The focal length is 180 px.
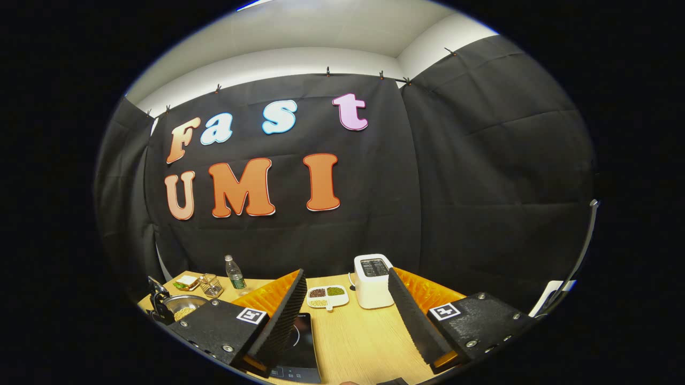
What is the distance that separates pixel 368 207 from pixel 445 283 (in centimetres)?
67.5

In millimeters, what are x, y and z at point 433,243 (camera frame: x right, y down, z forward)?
(508, 299, 838)

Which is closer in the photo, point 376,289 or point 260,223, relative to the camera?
point 376,289

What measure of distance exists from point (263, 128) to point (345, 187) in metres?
0.575

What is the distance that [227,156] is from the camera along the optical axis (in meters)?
0.733

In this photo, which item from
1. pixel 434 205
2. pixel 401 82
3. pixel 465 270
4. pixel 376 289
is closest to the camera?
pixel 376 289

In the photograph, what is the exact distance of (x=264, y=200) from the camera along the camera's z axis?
2.560 feet

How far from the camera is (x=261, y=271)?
2.535 feet

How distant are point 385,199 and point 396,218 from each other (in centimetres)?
13.9

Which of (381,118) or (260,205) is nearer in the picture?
(260,205)

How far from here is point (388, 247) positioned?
2.972 feet

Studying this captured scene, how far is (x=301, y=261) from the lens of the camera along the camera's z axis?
81.3cm

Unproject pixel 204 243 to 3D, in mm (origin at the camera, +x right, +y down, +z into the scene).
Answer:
(-795, 308, 700)

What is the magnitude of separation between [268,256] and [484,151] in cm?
119.2

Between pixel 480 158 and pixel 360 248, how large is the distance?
0.801 meters

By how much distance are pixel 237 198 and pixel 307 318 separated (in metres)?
0.696

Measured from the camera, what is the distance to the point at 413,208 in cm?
93.1

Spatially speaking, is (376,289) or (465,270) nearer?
(376,289)

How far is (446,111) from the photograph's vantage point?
2.287ft

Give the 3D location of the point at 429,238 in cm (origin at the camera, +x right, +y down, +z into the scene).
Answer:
(49.3, 27.7, 87.0)

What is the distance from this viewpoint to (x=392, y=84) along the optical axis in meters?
0.923

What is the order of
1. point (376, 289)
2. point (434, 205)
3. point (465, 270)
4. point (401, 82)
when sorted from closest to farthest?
point (376, 289)
point (465, 270)
point (434, 205)
point (401, 82)

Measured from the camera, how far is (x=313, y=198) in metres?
0.834
